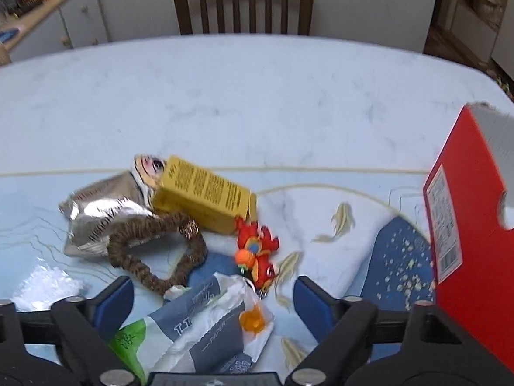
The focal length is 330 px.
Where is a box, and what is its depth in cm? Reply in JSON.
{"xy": [191, 189], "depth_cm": 24.1}
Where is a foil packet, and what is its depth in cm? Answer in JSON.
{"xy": [103, 205], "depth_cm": 24.5}
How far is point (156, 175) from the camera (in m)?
0.269
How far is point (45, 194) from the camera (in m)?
0.316
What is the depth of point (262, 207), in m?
0.286
